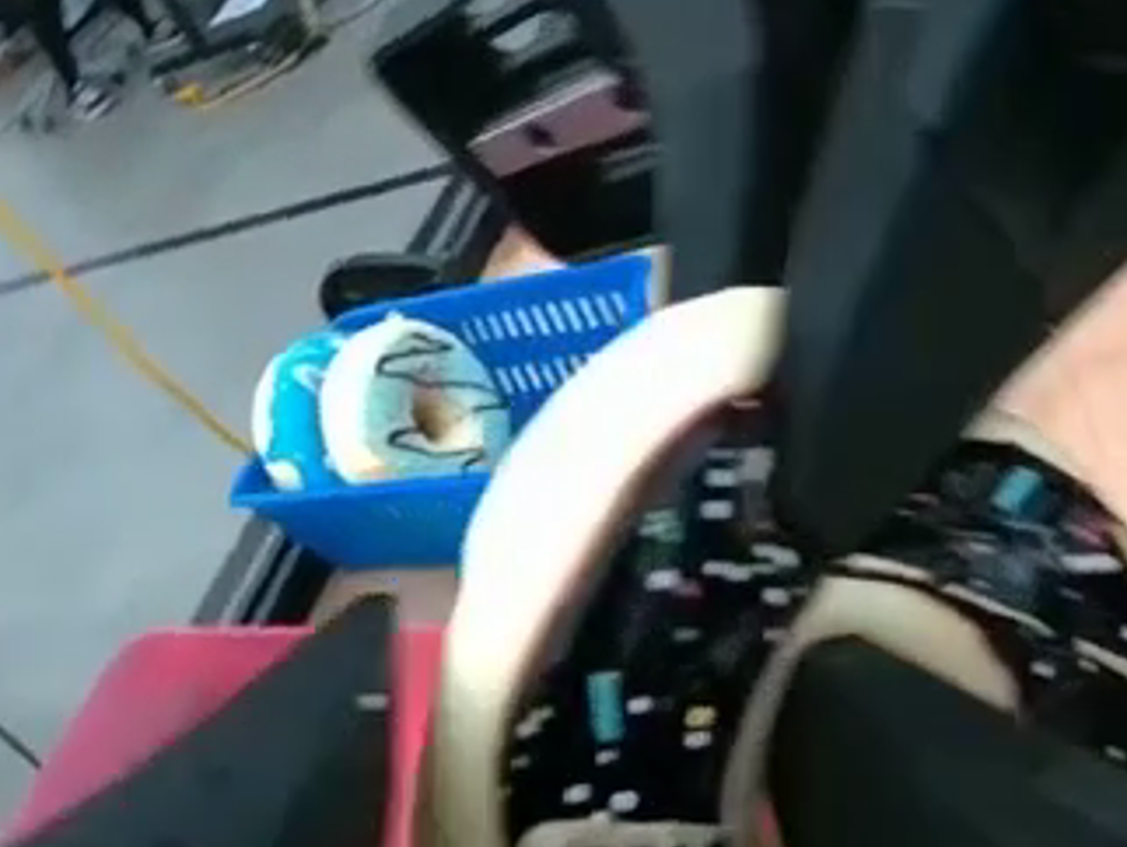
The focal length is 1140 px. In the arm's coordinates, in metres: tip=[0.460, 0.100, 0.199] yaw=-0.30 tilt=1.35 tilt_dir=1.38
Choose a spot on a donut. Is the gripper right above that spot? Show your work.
Donut: at (411, 400)
Spot straight below the gripper: (569, 636)
Offset right in the image: about -0.091 m
Offset up in the image: about 0.274 m
Image right, in the arm's axes = (cos(yaw), sin(yaw)) = (cos(-0.30), sin(-0.30)) = (0.955, -0.296)
Image up, in the arm's axes = (-sin(yaw), cos(yaw)) = (0.296, 0.955)
Move = offset right * image right + offset up * image up = -0.091 * (0.955, -0.296) + 0.274 * (0.296, 0.955) = (-0.006, 0.289) m
Target = tip + move = (0.460, 0.100) + (-0.006, 0.289) = (0.454, 0.389) m
Distance to move = sqrt((-0.006)^2 + 0.289^2) = 0.289 m
Lined up (within 0.02 m)? 0.289 >= 0.02, so no
